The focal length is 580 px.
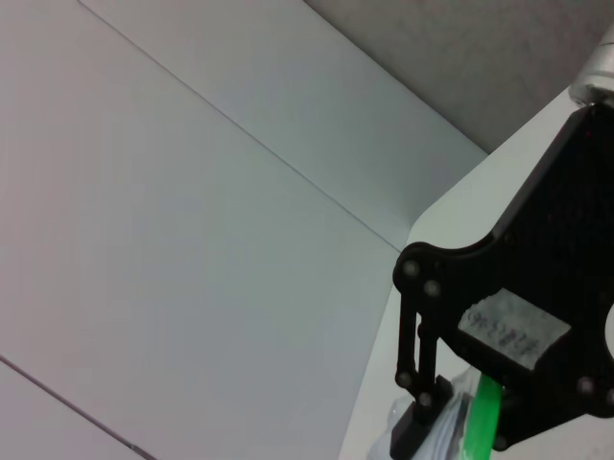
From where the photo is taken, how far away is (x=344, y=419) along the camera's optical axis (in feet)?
1.77

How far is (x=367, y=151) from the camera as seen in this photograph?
27.89 inches

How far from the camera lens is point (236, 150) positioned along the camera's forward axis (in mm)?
600

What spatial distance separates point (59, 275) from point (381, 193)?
0.37 m

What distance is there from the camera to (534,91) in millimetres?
778

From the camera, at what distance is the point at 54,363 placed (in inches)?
17.28

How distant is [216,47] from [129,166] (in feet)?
0.65

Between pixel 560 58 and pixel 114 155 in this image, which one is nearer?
pixel 114 155

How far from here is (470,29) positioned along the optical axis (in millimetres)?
750

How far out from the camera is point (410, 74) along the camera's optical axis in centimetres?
80.3

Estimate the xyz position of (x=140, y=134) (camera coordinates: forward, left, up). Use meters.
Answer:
(0.551, 0.150, 0.092)

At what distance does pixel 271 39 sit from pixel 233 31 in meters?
0.05

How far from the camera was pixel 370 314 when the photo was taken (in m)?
0.60

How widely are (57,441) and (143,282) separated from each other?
0.14 meters

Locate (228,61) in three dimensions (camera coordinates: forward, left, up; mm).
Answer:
(652, 80, 190)

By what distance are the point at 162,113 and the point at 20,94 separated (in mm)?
124

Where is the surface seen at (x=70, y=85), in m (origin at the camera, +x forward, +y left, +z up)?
(0.536, 0.209, 0.134)

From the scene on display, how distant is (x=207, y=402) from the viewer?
48.4 cm

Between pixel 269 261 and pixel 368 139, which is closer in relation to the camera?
pixel 269 261

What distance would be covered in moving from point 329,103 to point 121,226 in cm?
32.1

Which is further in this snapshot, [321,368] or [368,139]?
[368,139]
